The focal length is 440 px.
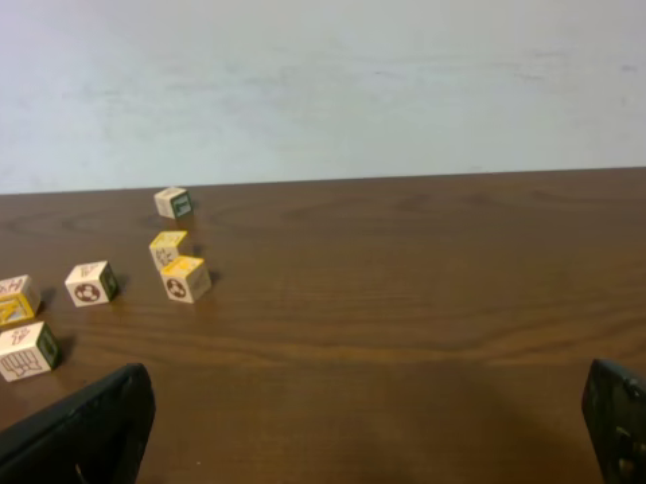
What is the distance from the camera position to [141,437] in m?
0.10

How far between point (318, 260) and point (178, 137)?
30.1cm

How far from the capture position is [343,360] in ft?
1.08

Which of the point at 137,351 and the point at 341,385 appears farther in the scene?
the point at 137,351

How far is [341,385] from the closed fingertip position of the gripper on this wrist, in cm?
22.5

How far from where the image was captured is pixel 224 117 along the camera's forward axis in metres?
0.59

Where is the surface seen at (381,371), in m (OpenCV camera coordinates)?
(0.043, 0.094, 0.315)

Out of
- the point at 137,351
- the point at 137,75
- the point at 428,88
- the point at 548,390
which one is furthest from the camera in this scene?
the point at 137,75

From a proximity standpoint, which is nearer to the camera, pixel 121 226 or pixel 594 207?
pixel 594 207

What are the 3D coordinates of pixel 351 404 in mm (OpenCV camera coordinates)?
(20, 110, 295)

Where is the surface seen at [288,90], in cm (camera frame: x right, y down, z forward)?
(-4.2, -19.2, 55.9)

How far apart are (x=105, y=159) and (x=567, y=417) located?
646 mm

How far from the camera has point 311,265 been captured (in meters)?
0.44

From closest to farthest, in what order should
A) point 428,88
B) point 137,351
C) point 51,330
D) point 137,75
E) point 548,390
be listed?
point 548,390, point 137,351, point 51,330, point 428,88, point 137,75

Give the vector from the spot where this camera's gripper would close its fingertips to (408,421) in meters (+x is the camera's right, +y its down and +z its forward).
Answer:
(0.048, 0.081, 0.183)

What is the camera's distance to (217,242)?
50.4 centimetres

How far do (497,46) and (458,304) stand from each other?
0.33 m

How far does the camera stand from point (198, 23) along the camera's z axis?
0.53 m

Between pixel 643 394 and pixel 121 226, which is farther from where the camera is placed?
pixel 121 226

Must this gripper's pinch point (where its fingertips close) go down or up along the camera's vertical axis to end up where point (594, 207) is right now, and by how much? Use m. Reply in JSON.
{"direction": "up", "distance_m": 0.074}

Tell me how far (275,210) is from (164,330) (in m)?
0.22

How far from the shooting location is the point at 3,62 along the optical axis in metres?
0.60

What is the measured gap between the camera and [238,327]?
37.7 cm

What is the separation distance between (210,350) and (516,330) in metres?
0.24

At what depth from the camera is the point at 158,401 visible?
0.32m

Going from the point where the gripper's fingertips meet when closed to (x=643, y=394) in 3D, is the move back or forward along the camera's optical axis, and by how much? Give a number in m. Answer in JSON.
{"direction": "back", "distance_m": 0.023}

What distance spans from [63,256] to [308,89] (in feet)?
1.14
